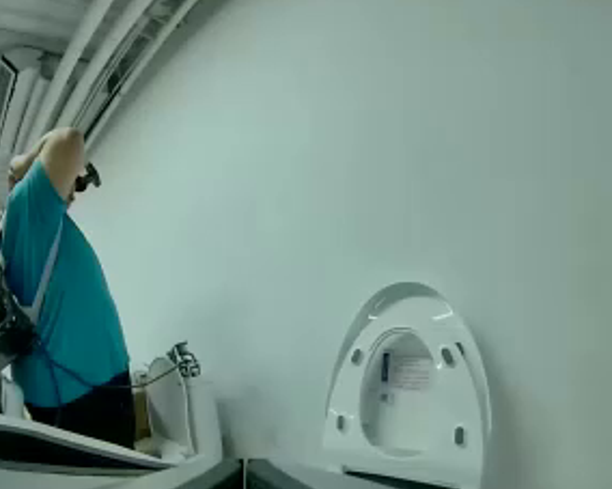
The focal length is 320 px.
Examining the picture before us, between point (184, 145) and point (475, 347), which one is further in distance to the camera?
point (184, 145)

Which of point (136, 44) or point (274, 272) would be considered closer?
point (274, 272)

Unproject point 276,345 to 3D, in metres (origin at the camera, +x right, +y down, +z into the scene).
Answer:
(-0.108, 0.390, 1.218)

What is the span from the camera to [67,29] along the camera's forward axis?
1.83m

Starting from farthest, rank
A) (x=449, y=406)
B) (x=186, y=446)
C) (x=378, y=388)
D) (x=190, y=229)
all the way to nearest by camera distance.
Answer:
1. (x=190, y=229)
2. (x=186, y=446)
3. (x=378, y=388)
4. (x=449, y=406)

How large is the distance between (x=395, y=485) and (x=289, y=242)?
866mm

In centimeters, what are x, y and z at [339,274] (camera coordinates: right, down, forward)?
(11.1, 9.7, 108.5)

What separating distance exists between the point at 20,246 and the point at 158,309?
3.358ft

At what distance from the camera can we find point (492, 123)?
0.85 metres

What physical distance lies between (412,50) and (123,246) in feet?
6.73

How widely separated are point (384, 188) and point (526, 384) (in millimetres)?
672

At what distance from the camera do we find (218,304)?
1.44 metres

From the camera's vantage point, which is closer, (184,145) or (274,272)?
(274,272)

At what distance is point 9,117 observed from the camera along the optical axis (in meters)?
2.04

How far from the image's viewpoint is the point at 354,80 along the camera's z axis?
111.8 centimetres

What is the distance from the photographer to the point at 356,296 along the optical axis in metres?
1.04

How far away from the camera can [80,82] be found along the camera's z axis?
1885 mm

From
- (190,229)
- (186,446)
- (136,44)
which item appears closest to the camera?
(186,446)

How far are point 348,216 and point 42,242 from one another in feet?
3.31

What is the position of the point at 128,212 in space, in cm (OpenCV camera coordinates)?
(-121.6, -25.8, 207.4)

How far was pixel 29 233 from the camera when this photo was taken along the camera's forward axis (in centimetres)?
82.8

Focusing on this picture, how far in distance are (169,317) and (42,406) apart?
93.0 centimetres

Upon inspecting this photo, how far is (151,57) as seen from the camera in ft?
6.47
